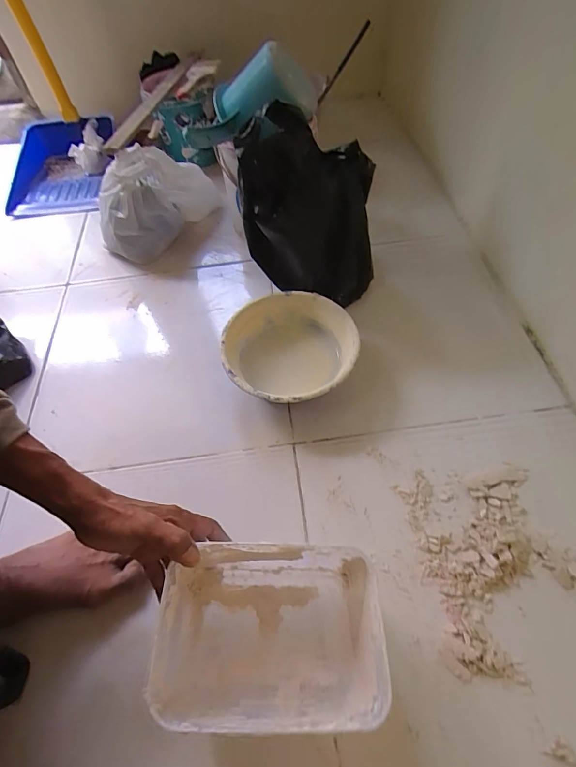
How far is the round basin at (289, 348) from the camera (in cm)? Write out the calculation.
Edges: (220, 347), (360, 347)
True span ≈ 21.5 cm
Span in the image = 360 - 220 = 140 px
Focal length ≈ 380 px
Depth = focal length × true span / span in the image = 380 × 21.5 / 140 = 58.4 cm
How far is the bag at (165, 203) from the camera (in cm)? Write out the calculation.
Edges: (106, 248), (201, 169)
True span ≈ 24.9 cm
Span in the image = √((201 - 106)² + (248 - 169)²) = 124 px
Depth = focal length × true span / span in the image = 380 × 24.9 / 124 = 76.3 cm
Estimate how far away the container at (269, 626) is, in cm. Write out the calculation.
Edges: (153, 644), (386, 644)
True span ≈ 22.3 cm
Span in the image = 386 - 153 = 233 px
Depth = focal length × true span / span in the image = 380 × 22.3 / 233 = 36.4 cm
